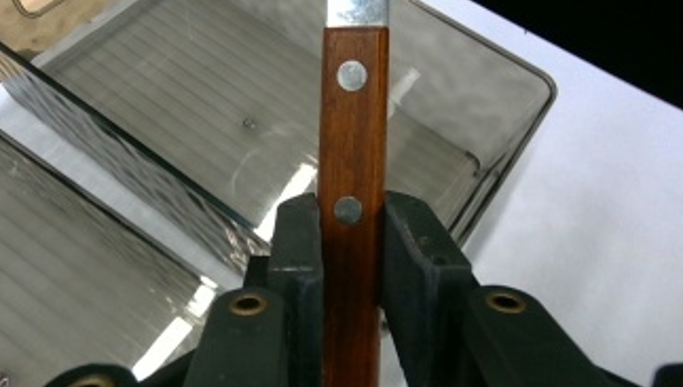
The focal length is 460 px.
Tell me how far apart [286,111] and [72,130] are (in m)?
0.122

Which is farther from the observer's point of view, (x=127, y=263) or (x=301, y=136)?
(x=301, y=136)

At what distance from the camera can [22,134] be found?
25.0 centimetres

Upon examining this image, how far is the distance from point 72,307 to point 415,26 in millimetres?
228

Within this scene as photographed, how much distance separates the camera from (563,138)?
0.316 metres

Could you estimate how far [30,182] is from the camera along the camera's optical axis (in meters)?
0.230

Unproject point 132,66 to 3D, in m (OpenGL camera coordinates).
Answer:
(-0.134, 0.081, -0.284)

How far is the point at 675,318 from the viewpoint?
269mm

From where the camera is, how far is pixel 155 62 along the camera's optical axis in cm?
28.8

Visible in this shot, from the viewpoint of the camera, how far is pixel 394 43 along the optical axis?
0.878 ft

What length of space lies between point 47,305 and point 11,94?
13.2cm

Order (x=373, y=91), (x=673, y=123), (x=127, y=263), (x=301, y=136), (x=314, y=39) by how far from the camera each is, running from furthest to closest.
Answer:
(x=673, y=123)
(x=314, y=39)
(x=301, y=136)
(x=127, y=263)
(x=373, y=91)

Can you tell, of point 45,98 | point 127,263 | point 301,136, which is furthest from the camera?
point 301,136

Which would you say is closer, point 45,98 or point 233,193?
point 45,98

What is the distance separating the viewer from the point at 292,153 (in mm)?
274

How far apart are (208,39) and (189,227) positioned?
14.1 cm

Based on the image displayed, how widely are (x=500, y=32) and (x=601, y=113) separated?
0.092m

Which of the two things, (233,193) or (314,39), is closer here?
(233,193)

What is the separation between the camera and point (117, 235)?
20.9cm

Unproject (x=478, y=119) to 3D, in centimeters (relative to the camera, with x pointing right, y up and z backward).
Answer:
(7.9, 4.3, -27.2)

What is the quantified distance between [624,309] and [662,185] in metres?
0.098

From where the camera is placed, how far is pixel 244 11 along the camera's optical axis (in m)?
0.319

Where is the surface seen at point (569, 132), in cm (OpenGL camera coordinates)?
(15.3, 4.1, -31.9)
